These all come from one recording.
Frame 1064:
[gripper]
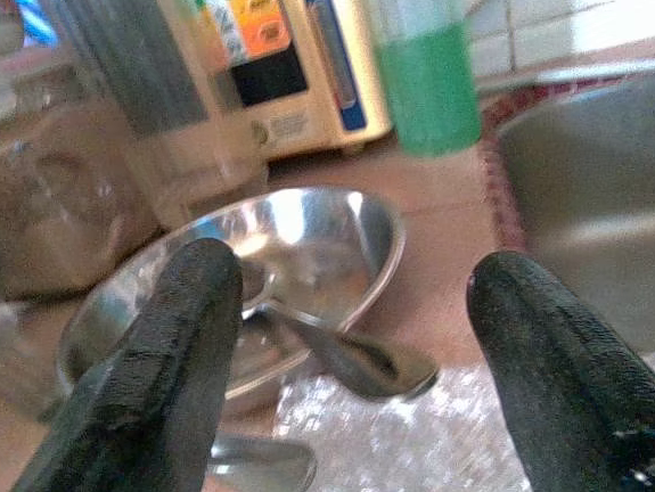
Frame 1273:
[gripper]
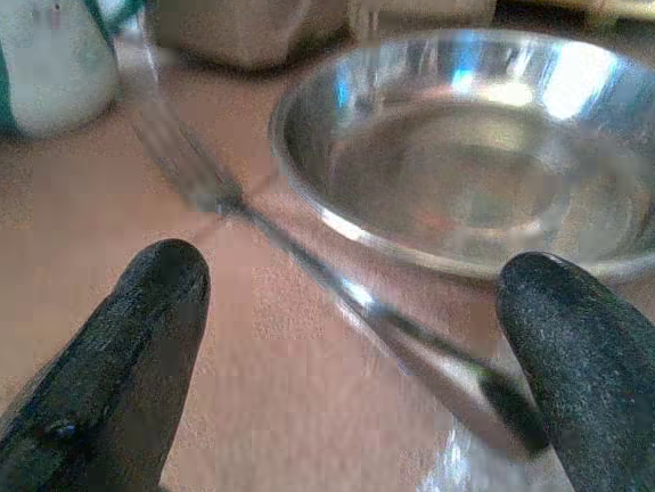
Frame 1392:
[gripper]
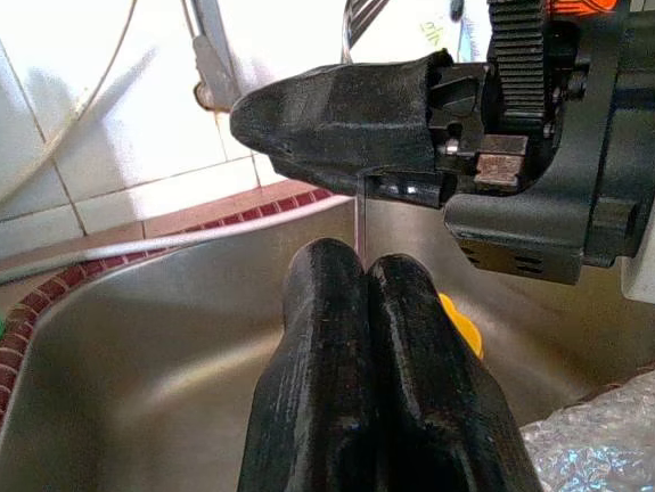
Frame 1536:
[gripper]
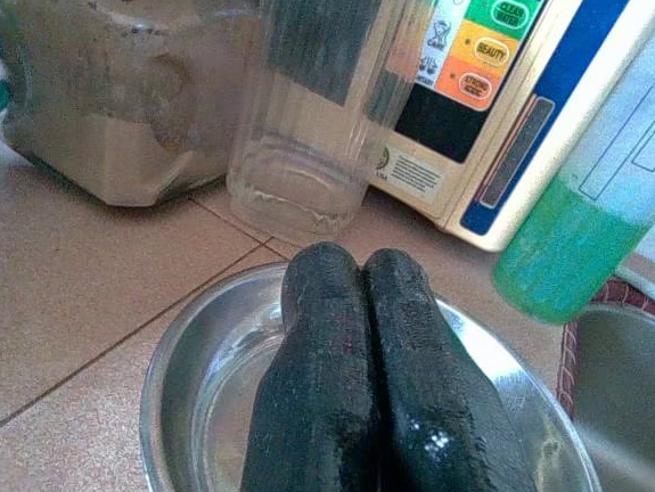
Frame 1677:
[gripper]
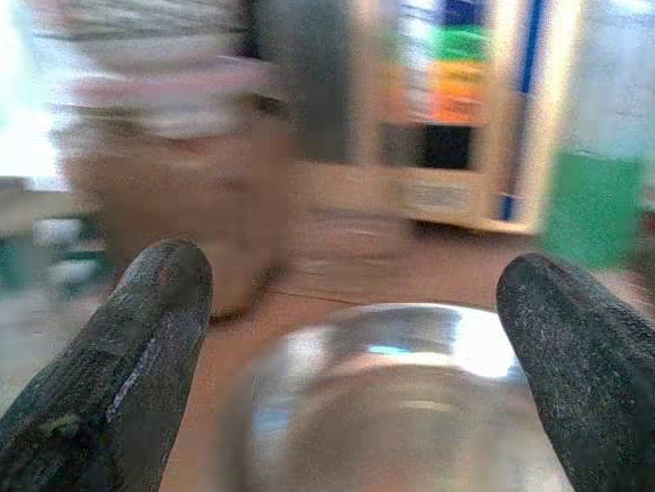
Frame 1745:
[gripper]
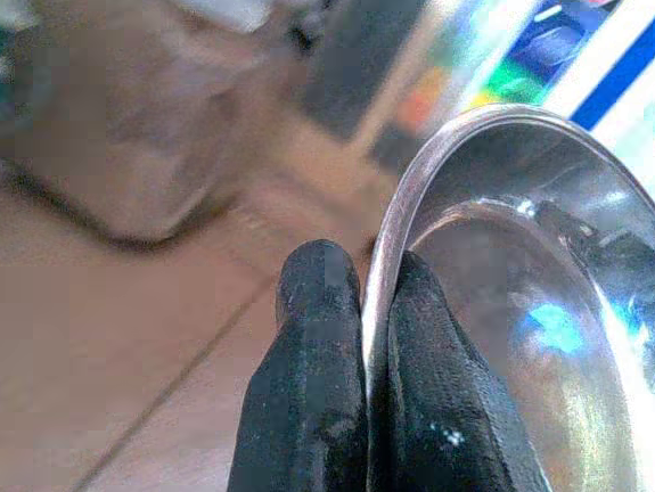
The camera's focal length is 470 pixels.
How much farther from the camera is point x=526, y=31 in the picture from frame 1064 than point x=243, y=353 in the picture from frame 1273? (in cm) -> 29.2 cm
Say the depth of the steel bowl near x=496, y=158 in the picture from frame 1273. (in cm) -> around 20.5 cm
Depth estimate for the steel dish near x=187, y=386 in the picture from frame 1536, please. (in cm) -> around 14.5 cm
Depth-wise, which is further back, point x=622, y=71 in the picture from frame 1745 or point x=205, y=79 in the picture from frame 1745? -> point x=622, y=71 in the picture from frame 1745
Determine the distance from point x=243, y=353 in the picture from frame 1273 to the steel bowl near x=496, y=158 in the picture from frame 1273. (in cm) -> around 14.0 cm
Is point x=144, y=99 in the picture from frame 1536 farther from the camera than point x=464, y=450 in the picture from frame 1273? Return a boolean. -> true
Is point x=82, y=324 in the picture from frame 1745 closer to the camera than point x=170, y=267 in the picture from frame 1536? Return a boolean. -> true
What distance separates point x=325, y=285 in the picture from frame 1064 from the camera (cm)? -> around 22.4 cm
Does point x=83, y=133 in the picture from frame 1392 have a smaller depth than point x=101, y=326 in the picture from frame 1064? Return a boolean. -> false
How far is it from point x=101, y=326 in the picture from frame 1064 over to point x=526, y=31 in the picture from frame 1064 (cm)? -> around 44.0 cm
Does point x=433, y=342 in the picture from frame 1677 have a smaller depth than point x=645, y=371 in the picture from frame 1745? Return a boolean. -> false
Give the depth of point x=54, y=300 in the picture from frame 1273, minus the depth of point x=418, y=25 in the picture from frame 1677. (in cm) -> -11.8 cm
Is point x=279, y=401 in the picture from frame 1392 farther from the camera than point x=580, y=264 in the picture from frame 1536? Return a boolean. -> false
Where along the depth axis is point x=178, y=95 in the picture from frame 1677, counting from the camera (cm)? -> around 22.2 cm
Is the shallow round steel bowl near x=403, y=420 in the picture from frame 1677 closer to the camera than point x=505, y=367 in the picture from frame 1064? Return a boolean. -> false
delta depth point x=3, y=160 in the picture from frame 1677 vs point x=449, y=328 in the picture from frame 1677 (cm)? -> around 4.5 cm
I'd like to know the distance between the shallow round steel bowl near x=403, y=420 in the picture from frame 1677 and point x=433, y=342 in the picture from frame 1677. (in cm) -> around 4.6 cm
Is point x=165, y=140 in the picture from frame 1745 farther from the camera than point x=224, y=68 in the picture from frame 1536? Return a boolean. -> false
